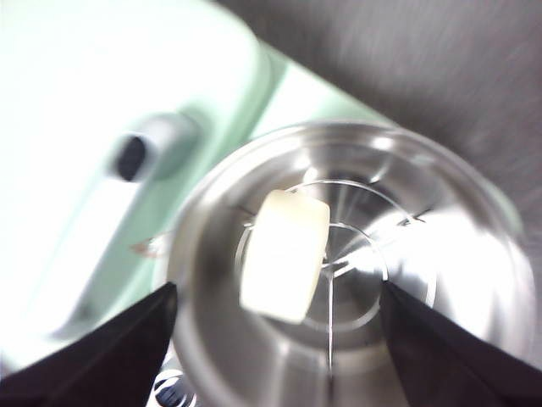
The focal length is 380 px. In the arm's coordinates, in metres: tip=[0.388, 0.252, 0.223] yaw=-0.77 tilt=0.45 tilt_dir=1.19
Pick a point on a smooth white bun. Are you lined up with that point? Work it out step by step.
Smooth white bun: pixel (284, 255)
Spot straight below the gripper: (300, 270)
Error right in the image: about -0.007 m
Error up in the image: about 0.007 m
Image right, in the arm's axes = (cos(yaw), sin(yaw)) = (cos(-0.77), sin(-0.77)) = (0.718, -0.696)
Image up, in the arm's axes = (-sin(yaw), cos(yaw)) = (0.696, 0.718)
Move = error right * image right + error up * image up = -0.007 * (0.718, -0.696) + 0.007 * (0.696, 0.718) = (0.000, 0.010) m
New position = tip + move = (0.388, 0.252) + (0.000, 0.010) = (0.388, 0.262) m
Length of the move = sqrt(0.000^2 + 0.010^2) = 0.010 m
Lined up (within 0.02 m)? 0.010 < 0.02, so yes
